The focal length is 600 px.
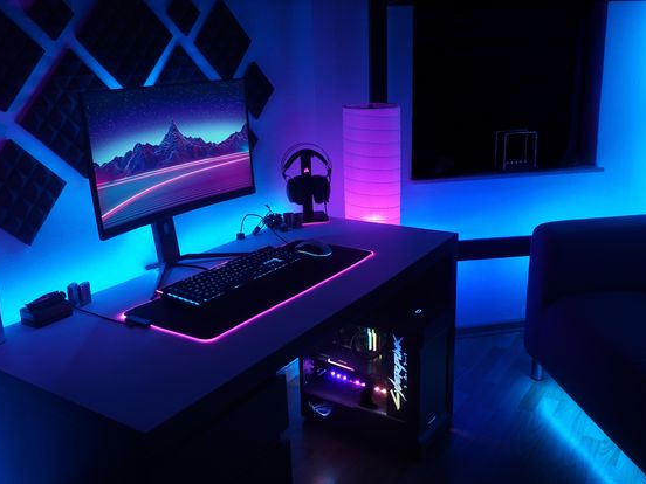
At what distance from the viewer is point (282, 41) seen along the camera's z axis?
253 cm

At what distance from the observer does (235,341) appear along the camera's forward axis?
4.51 feet

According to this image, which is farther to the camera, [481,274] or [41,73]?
[481,274]

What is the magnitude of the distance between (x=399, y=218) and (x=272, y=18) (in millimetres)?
1000

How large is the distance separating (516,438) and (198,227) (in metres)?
1.43

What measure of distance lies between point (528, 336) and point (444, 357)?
509 millimetres

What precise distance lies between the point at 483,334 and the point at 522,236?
1.79 feet

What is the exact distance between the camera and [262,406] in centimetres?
141

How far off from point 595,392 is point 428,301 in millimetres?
626

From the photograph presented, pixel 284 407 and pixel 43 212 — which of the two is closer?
pixel 284 407

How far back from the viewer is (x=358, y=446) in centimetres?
225

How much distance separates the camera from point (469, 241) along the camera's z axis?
2.96 meters

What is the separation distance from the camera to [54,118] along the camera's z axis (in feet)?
5.71

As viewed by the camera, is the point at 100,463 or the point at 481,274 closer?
the point at 100,463

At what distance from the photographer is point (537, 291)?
238 cm

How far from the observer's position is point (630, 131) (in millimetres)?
2945

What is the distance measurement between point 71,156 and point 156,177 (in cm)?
27

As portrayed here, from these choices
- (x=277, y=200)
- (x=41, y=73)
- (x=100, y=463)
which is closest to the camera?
(x=100, y=463)

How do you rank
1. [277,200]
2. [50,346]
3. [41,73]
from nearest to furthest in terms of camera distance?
[50,346] < [41,73] < [277,200]

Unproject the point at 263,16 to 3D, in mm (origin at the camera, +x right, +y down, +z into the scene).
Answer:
(-239, -912, 2428)

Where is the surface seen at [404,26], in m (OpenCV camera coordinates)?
(0.37, -0.98, 2.73)

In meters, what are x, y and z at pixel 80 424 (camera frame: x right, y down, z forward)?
(-0.47, 0.35, 1.16)

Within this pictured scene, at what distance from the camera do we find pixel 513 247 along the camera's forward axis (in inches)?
118
